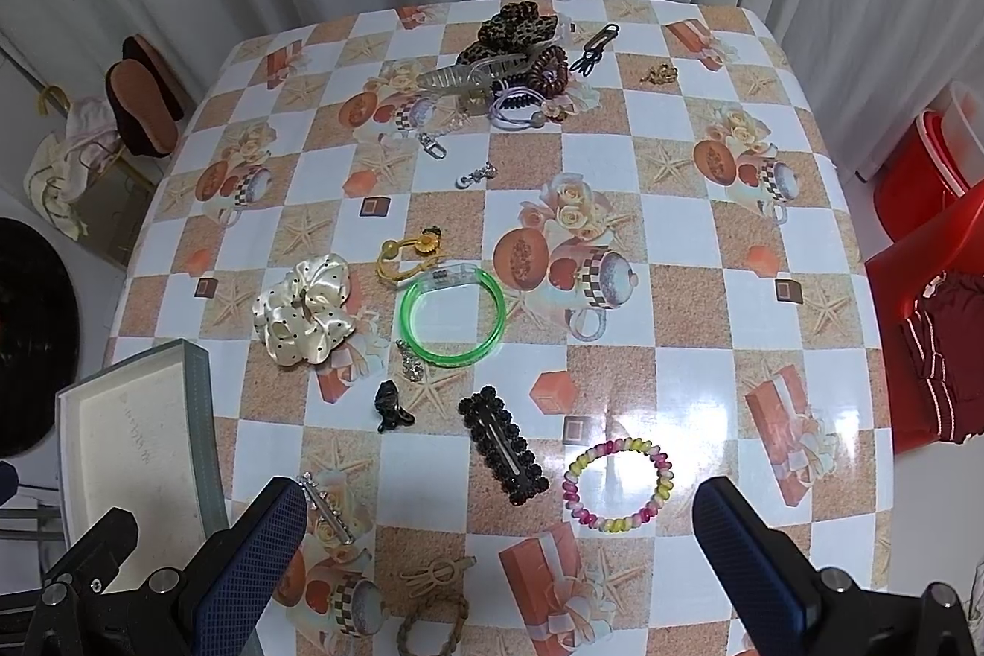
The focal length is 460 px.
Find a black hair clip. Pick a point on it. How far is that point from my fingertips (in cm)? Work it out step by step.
Where the fingertips would meet: pixel (501, 477), depth ≈ 12.9 cm
Black hair clip: pixel (491, 427), depth ≈ 30.2 cm
Ahead = object depth − fingertip depth = 30.2 − 12.9 = 17.3 cm
Right of the fingertips ≈ -0.5 cm
Down from the fingertips ≈ 1.4 cm
Straight-line distance = √(ahead² + right² + down²) = √(17.3² + (-0.5)² + 1.4²) = 17.4 cm
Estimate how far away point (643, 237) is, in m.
0.34
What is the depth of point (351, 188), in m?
0.38
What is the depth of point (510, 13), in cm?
36.3
